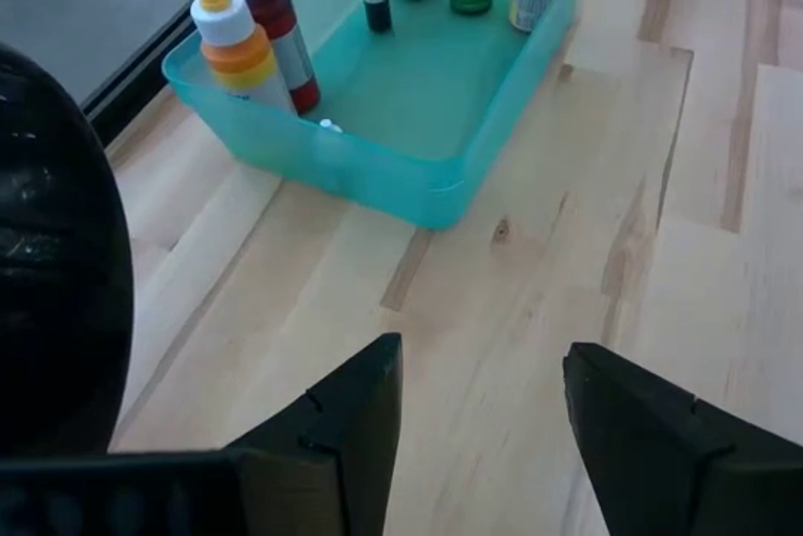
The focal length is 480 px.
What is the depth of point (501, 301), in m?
0.26
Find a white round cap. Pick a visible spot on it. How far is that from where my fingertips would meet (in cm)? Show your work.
Where the fingertips would meet: at (488, 356), depth ≈ 11.0 cm
White round cap: at (226, 27), depth ≈ 23.6 cm
Ahead = object depth − fingertip depth = 23.6 − 11.0 = 12.6 cm
Right of the fingertips ≈ -11.8 cm
Down from the fingertips ≈ -14.0 cm
Distance = √(ahead² + right² + down²) = √(12.6² + (-11.8)² + (-14.0)²) = 22.2 cm
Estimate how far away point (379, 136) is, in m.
0.32
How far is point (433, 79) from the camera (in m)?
0.34
